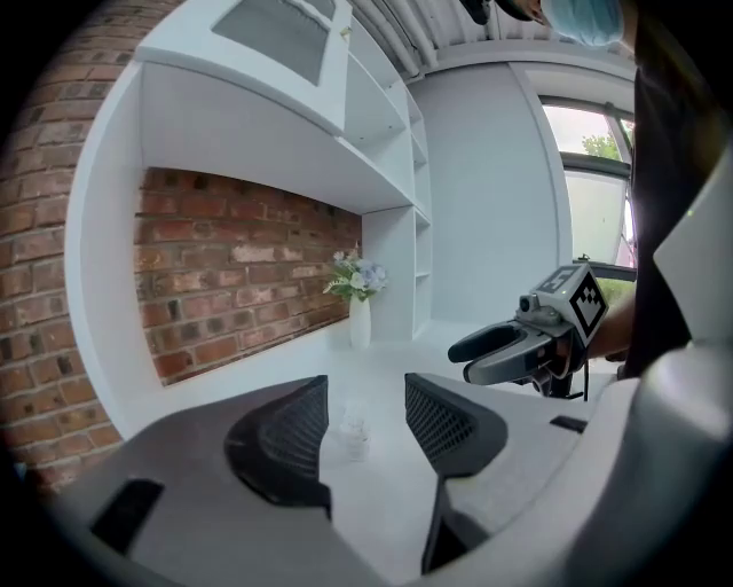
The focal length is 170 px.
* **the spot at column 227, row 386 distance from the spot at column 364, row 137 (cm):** 96.2
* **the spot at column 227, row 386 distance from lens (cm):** 30.8
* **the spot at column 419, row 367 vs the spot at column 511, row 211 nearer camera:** spot at column 419, row 367
